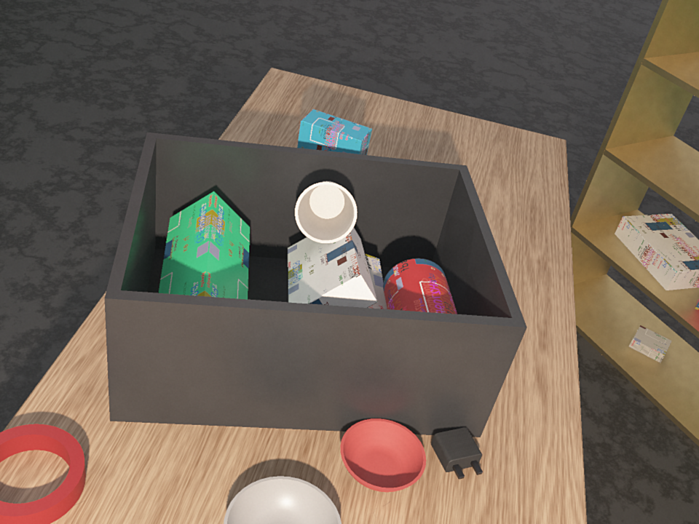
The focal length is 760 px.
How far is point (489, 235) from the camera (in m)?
0.863
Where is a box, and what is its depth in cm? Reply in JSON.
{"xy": [330, 273], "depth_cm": 79.8}
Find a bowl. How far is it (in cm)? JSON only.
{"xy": [382, 455], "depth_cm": 80.5}
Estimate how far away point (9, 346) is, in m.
1.700
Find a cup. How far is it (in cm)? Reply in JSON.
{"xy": [325, 212], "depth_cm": 93.9}
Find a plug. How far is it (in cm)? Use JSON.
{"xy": [457, 451], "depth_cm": 80.3}
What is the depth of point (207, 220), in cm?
86.7
